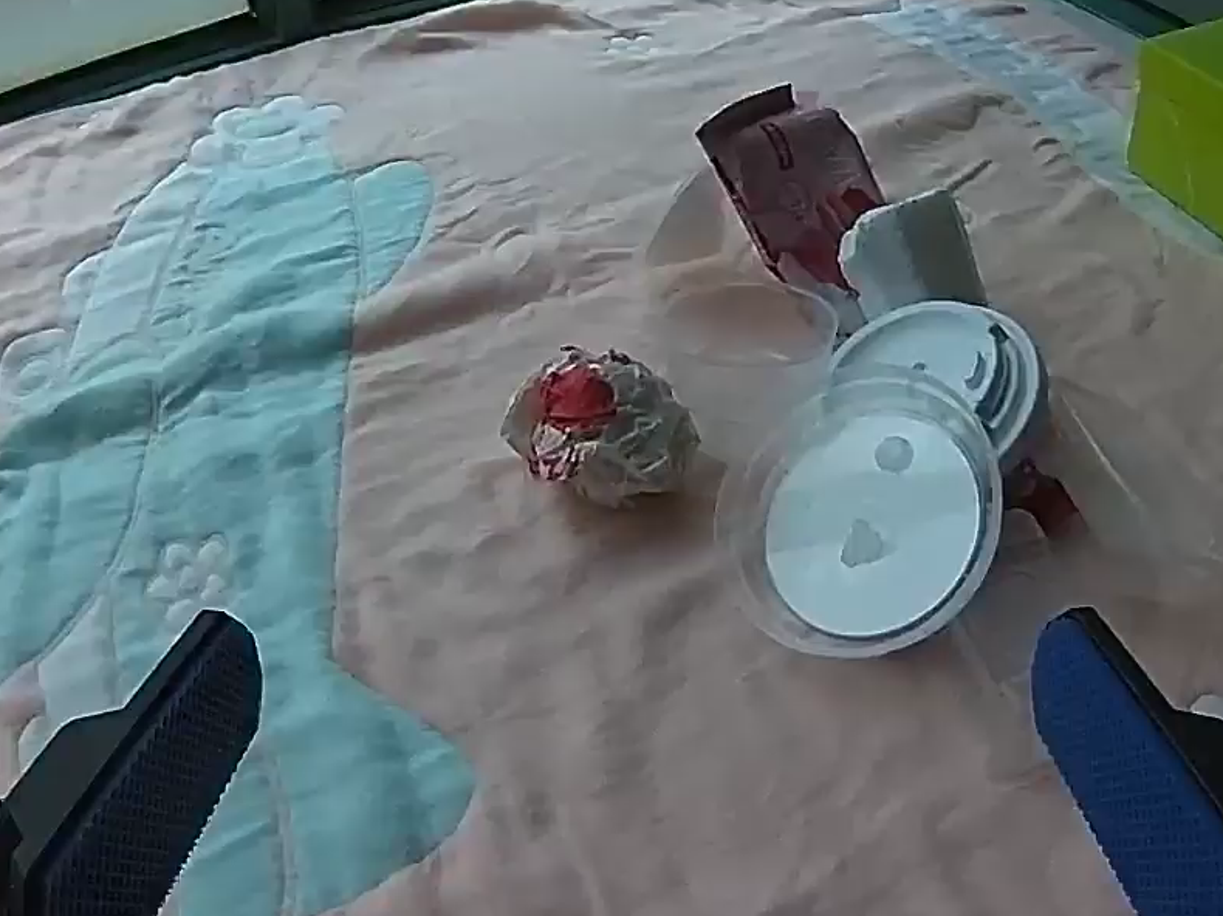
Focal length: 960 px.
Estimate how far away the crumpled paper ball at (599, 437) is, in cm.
32.7
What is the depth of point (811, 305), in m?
0.39
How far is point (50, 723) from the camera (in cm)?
26.2
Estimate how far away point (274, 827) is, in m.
0.24
